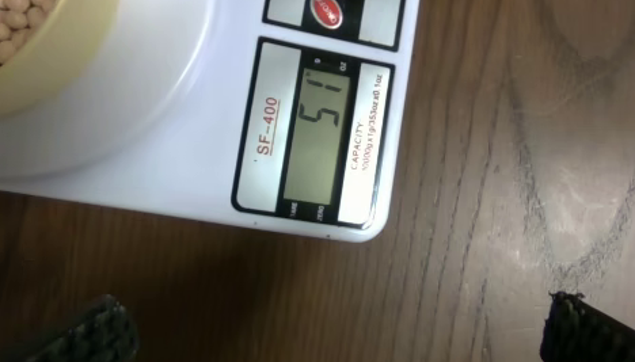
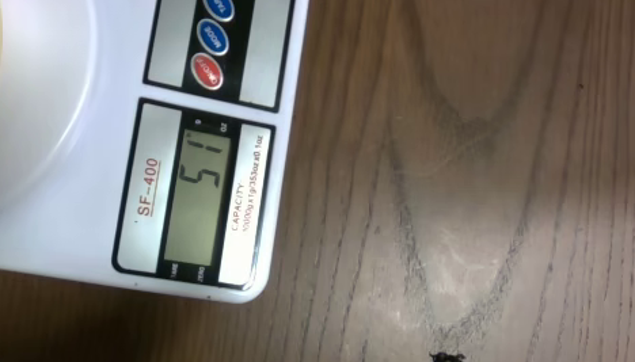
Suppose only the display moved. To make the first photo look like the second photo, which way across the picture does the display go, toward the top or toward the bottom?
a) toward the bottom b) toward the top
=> a)
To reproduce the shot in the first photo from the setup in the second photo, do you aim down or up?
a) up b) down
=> b)
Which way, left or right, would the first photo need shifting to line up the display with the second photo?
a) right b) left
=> b)
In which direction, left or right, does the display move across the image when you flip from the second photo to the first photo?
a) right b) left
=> a)
